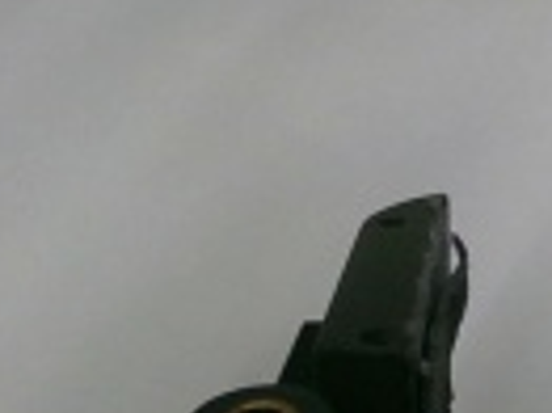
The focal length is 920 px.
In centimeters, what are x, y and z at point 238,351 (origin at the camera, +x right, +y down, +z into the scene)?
(-0.6, 2.8, 18.4)

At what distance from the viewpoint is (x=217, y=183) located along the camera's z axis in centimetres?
20.5

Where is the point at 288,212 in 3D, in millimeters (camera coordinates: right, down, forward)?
(3, 1, 199)

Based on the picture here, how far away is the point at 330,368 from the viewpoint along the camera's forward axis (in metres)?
0.075

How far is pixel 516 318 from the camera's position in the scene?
0.586 feet

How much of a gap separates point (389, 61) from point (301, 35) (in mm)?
22

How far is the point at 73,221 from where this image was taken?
206mm

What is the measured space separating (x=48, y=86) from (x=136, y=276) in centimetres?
5.5

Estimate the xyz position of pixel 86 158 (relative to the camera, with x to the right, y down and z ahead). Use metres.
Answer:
(-0.039, -0.010, 0.214)

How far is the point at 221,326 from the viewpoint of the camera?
18.8cm

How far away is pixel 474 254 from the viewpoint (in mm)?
188

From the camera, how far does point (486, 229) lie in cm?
19.0

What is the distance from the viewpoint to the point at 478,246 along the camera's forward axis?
188mm

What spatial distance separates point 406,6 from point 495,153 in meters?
0.048

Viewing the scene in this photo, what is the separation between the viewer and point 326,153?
206mm

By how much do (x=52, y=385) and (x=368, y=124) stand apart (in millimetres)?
83
